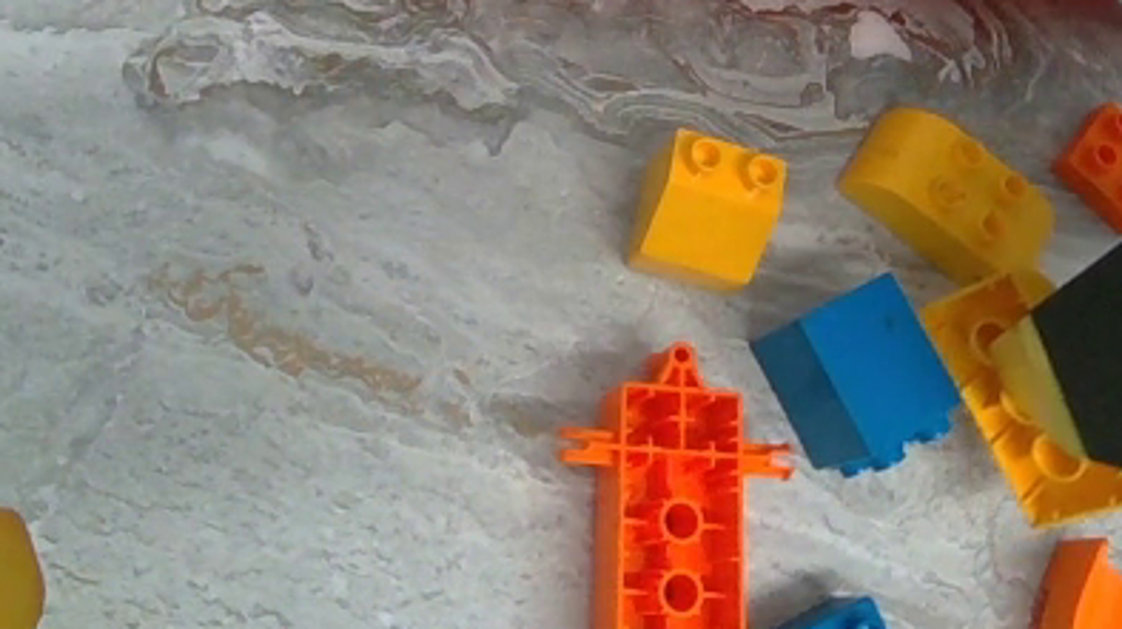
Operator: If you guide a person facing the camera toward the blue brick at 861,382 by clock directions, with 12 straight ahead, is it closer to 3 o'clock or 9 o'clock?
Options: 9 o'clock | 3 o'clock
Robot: 9 o'clock
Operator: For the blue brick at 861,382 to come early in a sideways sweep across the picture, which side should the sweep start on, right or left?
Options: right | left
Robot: right
